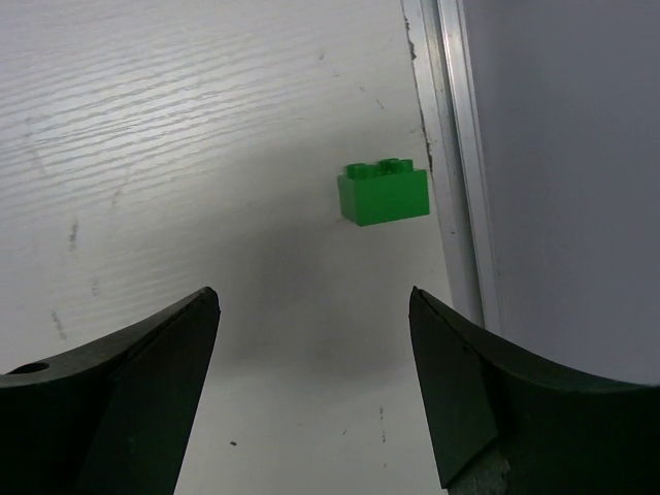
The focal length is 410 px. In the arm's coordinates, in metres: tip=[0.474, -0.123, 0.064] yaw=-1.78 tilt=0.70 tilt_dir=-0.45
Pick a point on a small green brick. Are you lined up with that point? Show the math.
Small green brick: at (382, 193)
Where the gripper would land if it went straight down: (296, 265)
Gap right in the picture ~ 0.032 m
Gap up in the picture ~ 0.037 m
Picture right, in the arm's axes = (cos(yaw), sin(yaw)) = (cos(-1.78), sin(-1.78)) = (-0.208, -0.978)
Picture up, in the arm's axes = (-sin(yaw), cos(yaw)) = (0.978, -0.208)
Move = gap right * picture right + gap up * picture up = 0.032 * (-0.208, -0.978) + 0.037 * (0.978, -0.208) = (0.030, -0.039) m
New position = tip + move = (0.474, -0.123) + (0.030, -0.039) = (0.504, -0.162) m
Distance to move = sqrt(0.030**2 + (-0.039)**2) = 0.049 m
Lined up (within 0.02 m)? 0.049 >= 0.02, so no
